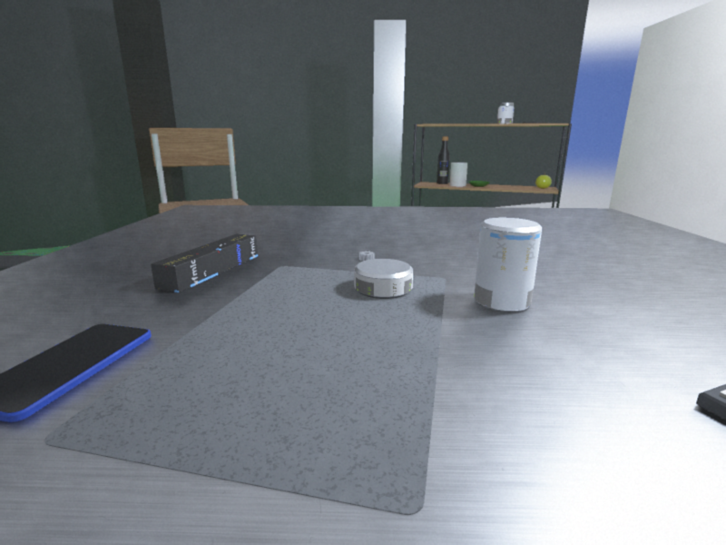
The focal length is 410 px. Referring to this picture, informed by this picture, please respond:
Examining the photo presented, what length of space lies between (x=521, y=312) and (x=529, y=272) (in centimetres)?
5.3

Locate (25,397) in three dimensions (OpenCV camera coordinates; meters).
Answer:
(-0.279, 0.103, 0.340)

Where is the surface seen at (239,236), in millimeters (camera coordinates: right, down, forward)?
(-226, -65, 748)

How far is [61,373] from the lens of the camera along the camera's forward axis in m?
0.37

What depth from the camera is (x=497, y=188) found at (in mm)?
1943

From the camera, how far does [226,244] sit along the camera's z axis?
69.2cm

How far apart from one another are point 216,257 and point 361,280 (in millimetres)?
251

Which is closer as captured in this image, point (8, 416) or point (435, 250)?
point (8, 416)

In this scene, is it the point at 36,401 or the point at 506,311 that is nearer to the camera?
the point at 36,401

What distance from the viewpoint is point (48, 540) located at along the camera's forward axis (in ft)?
0.75

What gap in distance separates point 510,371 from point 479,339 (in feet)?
0.22

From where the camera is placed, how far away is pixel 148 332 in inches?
17.86

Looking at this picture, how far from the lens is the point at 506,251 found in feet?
1.64

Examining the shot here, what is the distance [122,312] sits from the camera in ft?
1.71

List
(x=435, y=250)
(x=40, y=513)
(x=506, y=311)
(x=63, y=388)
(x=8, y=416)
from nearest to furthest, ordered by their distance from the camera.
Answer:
(x=40, y=513) → (x=8, y=416) → (x=63, y=388) → (x=506, y=311) → (x=435, y=250)

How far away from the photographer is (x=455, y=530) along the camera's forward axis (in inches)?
9.27

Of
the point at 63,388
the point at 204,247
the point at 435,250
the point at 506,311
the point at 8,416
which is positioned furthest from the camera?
the point at 435,250

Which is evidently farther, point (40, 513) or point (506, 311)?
point (506, 311)

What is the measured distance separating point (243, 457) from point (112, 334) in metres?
0.26

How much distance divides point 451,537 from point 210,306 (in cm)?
41.3

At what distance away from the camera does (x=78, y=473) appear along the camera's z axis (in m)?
0.27

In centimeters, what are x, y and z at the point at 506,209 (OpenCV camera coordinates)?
(44.5, -19.5, 127.2)

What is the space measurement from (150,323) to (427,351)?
1.081 feet
